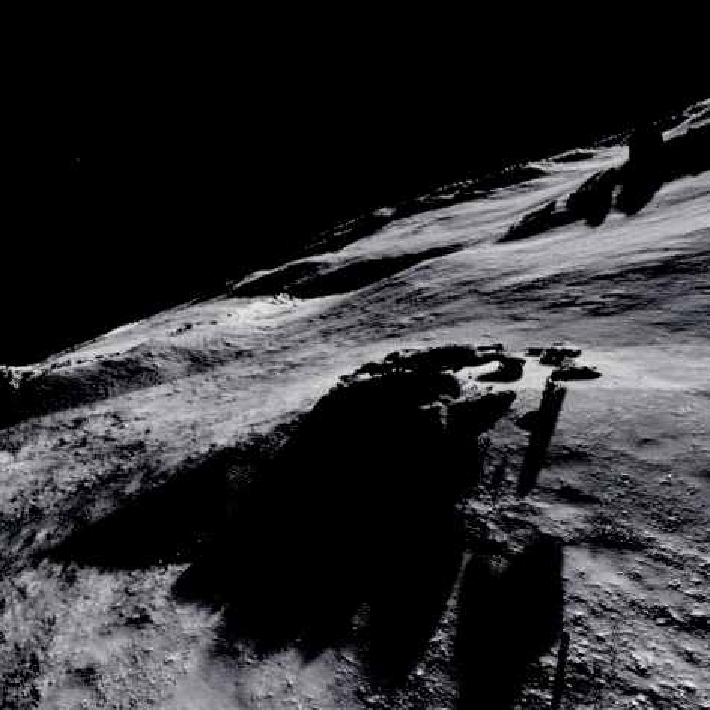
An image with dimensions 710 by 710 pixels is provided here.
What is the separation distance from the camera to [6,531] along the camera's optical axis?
15.5m

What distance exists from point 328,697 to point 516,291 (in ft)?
61.4

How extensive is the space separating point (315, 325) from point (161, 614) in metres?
26.4

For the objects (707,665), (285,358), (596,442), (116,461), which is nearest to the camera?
(707,665)

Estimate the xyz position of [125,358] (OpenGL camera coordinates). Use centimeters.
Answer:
(-1676, -45, -3653)

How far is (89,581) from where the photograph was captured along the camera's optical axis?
395 inches

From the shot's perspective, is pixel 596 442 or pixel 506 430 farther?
pixel 506 430

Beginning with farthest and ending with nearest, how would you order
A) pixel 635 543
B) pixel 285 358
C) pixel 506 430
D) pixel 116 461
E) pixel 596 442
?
pixel 285 358 → pixel 116 461 → pixel 506 430 → pixel 596 442 → pixel 635 543

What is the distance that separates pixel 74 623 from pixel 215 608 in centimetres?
295

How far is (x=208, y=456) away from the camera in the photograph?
12.8 metres

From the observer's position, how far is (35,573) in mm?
11400

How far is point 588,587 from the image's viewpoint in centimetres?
585

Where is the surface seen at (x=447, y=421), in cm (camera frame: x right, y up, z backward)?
(189, -138, -957)

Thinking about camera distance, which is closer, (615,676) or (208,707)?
(615,676)

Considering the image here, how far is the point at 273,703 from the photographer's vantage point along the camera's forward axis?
571 cm

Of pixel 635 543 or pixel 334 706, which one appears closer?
pixel 334 706

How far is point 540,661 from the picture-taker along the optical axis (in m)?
4.96

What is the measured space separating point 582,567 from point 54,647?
28.7 ft

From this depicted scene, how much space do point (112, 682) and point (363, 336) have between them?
18472 mm

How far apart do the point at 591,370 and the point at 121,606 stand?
974cm

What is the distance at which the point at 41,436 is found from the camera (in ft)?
92.1

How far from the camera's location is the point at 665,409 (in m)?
9.12

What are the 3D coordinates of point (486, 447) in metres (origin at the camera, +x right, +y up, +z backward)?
(2.64, -1.87, -9.35)
